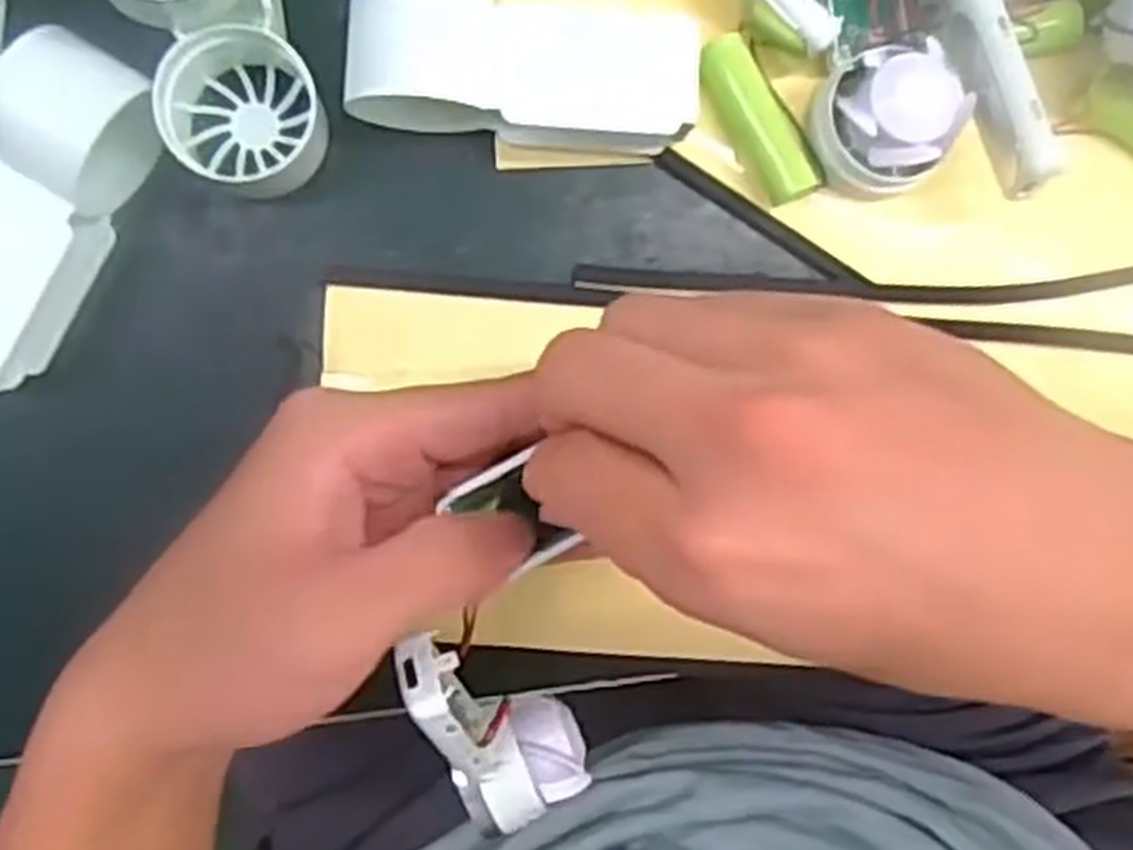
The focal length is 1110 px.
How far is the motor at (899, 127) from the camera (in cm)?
31.0
